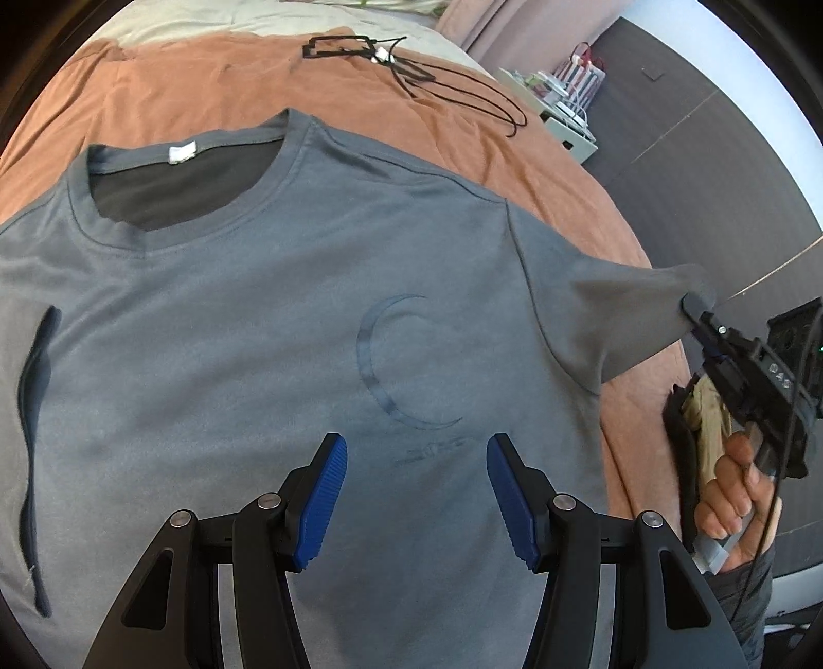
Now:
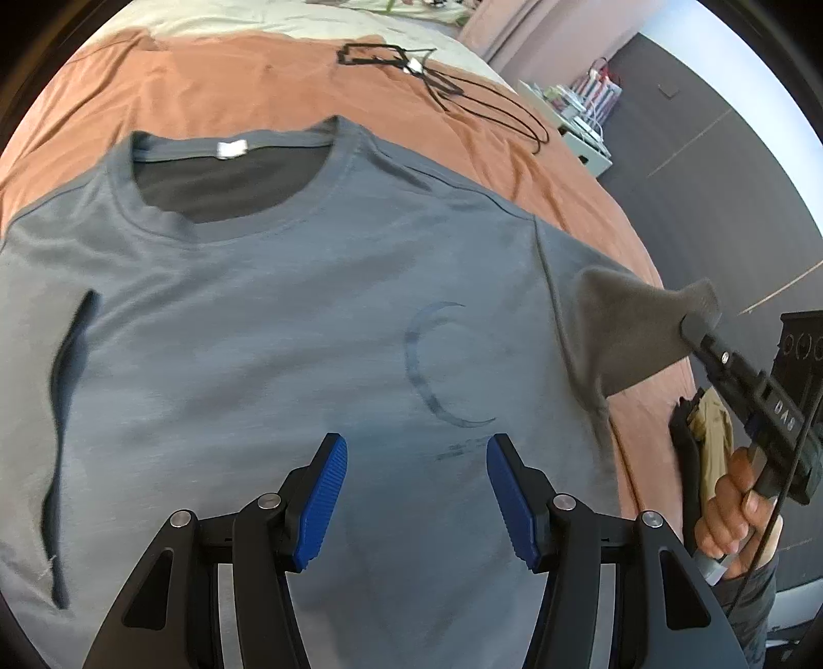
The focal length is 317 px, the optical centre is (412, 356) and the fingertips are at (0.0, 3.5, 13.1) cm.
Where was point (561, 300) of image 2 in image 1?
[539, 287]
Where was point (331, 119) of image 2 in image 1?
[282, 112]
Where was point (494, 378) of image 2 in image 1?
[460, 374]
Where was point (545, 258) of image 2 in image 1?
[519, 242]
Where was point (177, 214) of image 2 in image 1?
[128, 224]
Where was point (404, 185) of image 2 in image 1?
[360, 173]
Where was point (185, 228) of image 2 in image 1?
[136, 237]
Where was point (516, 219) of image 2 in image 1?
[485, 202]
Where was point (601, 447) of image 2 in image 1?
[588, 443]
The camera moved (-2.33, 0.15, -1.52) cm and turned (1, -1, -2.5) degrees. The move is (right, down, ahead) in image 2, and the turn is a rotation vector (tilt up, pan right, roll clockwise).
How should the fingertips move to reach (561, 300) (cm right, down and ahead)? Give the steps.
Match in image 1: (539, 287)
Lens distortion: too large to triangulate
Depth by eye ≈ 26.6 cm
Right of the camera ≈ 13.7 cm
Down from the camera ≈ -5.2 cm
Offset = (right, down, depth) - fingertips = (13.7, -5.2, 26.6) - (0.0, 3.5, 13.1) = (13.7, -8.7, 13.5) cm
Is that point where the fingertips would close? no
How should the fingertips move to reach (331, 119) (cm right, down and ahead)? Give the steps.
Match in image 1: (282, 112)
Lens distortion: too large to triangulate
Depth by eye ≈ 20.0 cm
Right of the camera ≈ -6.7 cm
Down from the camera ≈ -19.5 cm
Offset = (right, down, depth) - fingertips = (-6.7, -19.5, 20.0) - (0.0, 3.5, 13.1) = (-6.7, -23.0, 6.9) cm
Is that point where the fingertips would close? no
